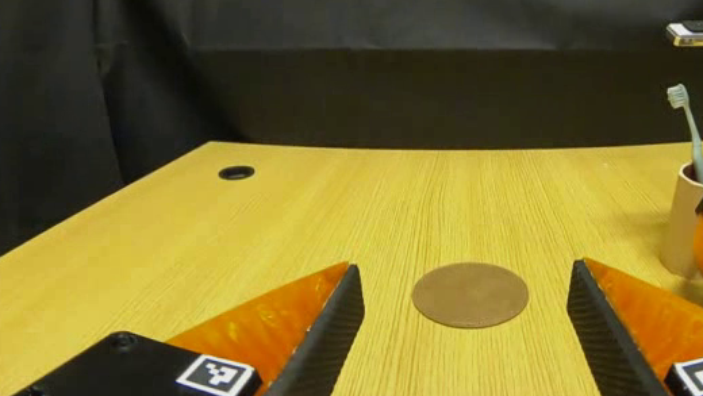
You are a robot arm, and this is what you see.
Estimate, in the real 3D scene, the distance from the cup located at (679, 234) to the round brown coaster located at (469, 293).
approx 18.1 centimetres
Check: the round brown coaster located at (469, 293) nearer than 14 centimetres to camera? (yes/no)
no
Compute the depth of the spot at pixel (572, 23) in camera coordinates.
The depth is 49.5 centimetres.
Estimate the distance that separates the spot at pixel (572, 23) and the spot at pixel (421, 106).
Roughly 26.3 centimetres.
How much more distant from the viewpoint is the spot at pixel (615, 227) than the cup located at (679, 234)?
About 8.9 centimetres.
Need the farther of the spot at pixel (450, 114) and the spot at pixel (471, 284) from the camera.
That's the spot at pixel (450, 114).
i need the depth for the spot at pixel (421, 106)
I'd estimate 61.7 centimetres.
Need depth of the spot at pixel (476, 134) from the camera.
Looks like 62.5 centimetres.
